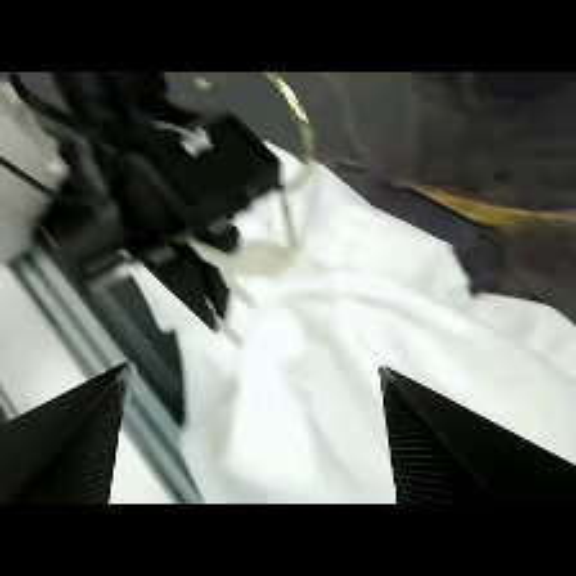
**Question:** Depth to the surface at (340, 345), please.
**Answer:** 52.3cm

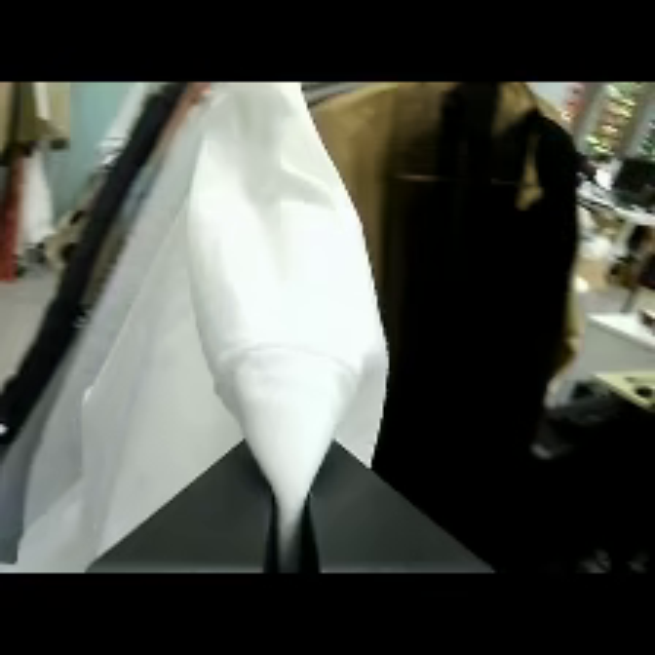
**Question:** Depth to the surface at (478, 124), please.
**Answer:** 82.4cm

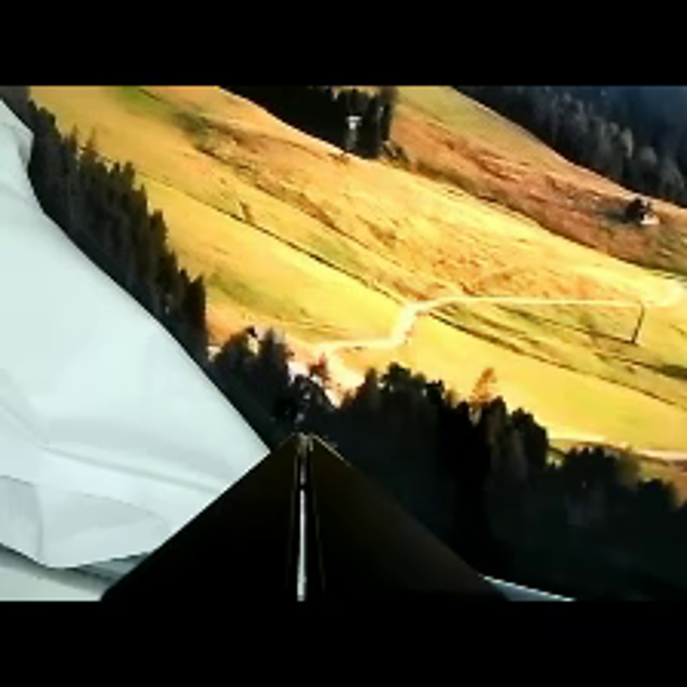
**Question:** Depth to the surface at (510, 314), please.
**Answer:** 39.4cm

